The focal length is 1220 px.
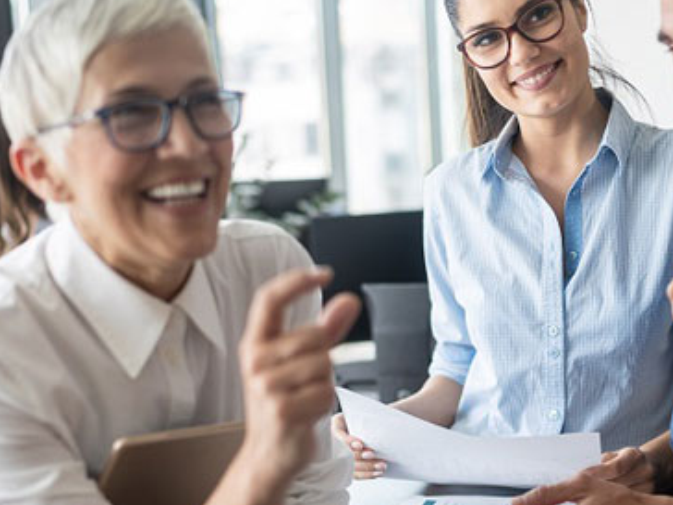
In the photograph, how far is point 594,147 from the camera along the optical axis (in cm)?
213

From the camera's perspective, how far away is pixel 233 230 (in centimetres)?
158

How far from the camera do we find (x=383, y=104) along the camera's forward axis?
9.31 metres

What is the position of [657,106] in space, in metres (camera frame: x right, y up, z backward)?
(1.23, 0.56, -4.58)

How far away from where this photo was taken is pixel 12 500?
1.31 metres

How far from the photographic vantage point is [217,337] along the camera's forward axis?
1.47 m

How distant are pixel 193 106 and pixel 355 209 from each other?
7.72m

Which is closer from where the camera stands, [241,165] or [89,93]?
[89,93]

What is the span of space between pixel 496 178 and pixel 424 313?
2082mm

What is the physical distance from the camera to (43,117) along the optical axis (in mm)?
1332

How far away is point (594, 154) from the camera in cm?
211

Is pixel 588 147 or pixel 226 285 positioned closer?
pixel 226 285

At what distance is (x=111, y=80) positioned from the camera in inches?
50.8

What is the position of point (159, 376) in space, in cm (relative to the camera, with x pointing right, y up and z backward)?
(-20, -14, -142)

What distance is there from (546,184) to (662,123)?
2.66 m

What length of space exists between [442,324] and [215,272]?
0.85 metres

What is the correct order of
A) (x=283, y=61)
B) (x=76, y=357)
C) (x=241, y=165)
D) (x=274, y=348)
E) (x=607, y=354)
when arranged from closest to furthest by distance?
(x=274, y=348) → (x=76, y=357) → (x=607, y=354) → (x=241, y=165) → (x=283, y=61)

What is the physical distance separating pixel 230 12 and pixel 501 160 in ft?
19.5

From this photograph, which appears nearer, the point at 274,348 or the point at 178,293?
the point at 274,348

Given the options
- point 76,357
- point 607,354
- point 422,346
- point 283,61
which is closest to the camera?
point 76,357

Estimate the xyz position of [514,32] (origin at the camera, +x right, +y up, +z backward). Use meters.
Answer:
(0.31, 0.38, -2.09)

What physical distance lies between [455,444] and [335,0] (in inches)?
276

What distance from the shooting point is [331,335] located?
111 centimetres
